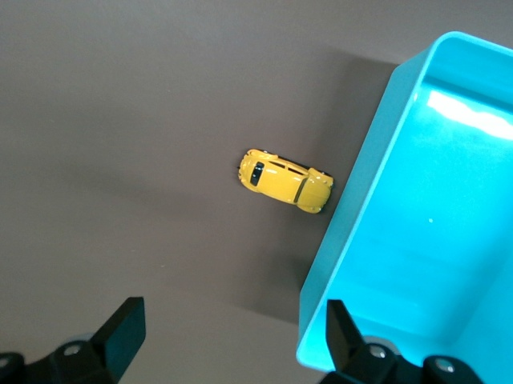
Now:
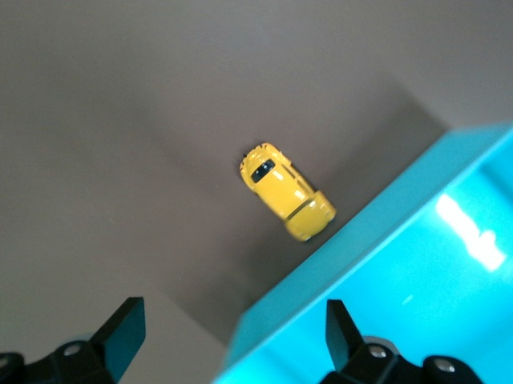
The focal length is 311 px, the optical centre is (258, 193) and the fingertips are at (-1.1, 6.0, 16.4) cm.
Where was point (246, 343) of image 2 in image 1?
[307, 316]
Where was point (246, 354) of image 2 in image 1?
[308, 325]
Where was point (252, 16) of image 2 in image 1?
[194, 55]
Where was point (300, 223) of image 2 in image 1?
[307, 201]
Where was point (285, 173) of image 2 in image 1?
[275, 167]
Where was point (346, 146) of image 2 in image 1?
[317, 121]
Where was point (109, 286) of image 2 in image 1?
[180, 314]
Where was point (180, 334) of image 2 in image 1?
[255, 330]
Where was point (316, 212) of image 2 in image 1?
[316, 185]
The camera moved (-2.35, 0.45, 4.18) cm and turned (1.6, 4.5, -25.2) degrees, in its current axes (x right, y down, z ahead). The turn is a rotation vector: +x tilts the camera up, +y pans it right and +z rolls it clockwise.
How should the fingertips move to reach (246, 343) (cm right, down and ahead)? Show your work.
Same point in image 1: (307, 316)
Lens distortion: small
Without the rotation = (307, 316) rotated by (-1.6, -4.5, 25.2) degrees = (224, 330)
Parallax in x = 224 - 246 = -22 px
Pixels from centre = 224 - 258 = -34 px
Depth = (focal length · move right - pixels from centre · move ahead) / parallax = (311 · (-2.35) - (-34) · 4.18) / (-22) = (-730.85 - (-142.12)) / (-22) = -588.73 / (-22) = 26.8 cm
Right of the camera ≈ -1.0 cm
Down from the camera ≈ 13.1 cm
From the fingertips = (right, down, depth) - fingertips = (-1.0, 13.1, 26.8) - (-1.1, 6.0, 16.4) = (0.1, 7.1, 10.4) cm
Between the fingers? no
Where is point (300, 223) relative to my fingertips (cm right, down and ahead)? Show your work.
Same point in image 1: (307, 201)
Lens distortion: small
Without the rotation = (307, 201) rotated by (-1.6, -4.5, 25.2) degrees = (273, 224)
Parallax in x = 273 - 300 = -27 px
Pixels from centre = 273 - 258 = 15 px
Depth = (focal length · move right - pixels from centre · move ahead) / parallax = (311 · (-2.35) - 15 · 4.18) / (-27) = (-730.85 - 62.7) / (-27) = -793.55 / (-27) = 29.4 cm
Right of the camera = (x - centre x) · depth / focal length = (300 - 258) · 29.4 / 311 = 4.0 cm
Down from the camera = (y - centre y) · depth / focal length = (223 - 193) · 29.4 / 311 = 2.8 cm
From the fingertips = (right, down, depth) - fingertips = (4.0, 2.8, 29.4) - (-1.1, 6.0, 16.4) = (5.1, -3.2, 13.0) cm
Between the fingers? no
